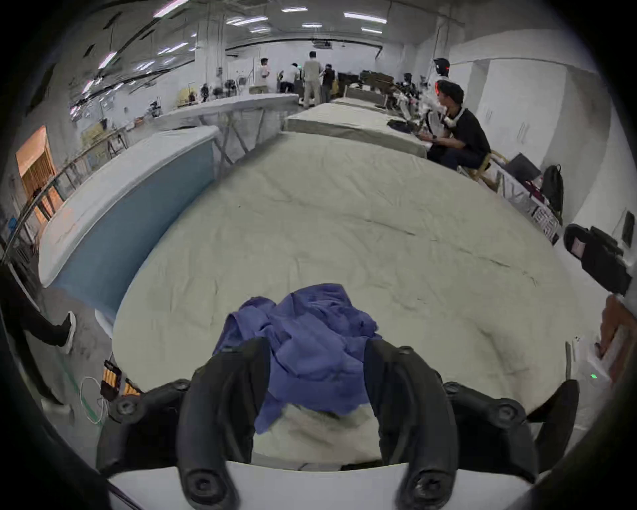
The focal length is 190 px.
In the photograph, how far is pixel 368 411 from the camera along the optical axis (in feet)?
0.648

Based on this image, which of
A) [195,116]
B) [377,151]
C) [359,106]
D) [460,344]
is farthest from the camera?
[359,106]

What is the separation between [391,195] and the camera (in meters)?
0.540

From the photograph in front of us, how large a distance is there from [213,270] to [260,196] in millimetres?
243

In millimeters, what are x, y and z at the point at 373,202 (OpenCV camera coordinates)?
(153, -147, 503)

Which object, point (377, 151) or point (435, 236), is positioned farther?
point (377, 151)

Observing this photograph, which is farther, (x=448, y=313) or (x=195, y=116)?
(x=195, y=116)

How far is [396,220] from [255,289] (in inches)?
14.93

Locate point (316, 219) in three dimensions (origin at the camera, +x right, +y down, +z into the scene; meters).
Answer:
(-0.005, -0.081, 0.431)

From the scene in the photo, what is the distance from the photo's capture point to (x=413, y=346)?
268mm

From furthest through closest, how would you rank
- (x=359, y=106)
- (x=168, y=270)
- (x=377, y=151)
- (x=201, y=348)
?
(x=359, y=106), (x=377, y=151), (x=168, y=270), (x=201, y=348)

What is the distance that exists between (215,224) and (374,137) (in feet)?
4.314

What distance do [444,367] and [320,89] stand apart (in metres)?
5.982

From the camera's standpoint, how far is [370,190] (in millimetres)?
545

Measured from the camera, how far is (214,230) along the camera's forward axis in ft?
1.247

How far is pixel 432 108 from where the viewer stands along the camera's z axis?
4.871 ft

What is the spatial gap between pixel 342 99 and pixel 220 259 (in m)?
4.344

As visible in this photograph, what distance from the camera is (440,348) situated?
265 mm

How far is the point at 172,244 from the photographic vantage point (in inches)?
13.54

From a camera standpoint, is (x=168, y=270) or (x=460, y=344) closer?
(x=460, y=344)

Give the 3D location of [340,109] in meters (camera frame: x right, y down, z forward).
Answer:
(0.263, -1.777, 1.860)

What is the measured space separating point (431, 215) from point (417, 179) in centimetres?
25.1

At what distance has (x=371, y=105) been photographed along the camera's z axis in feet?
9.996
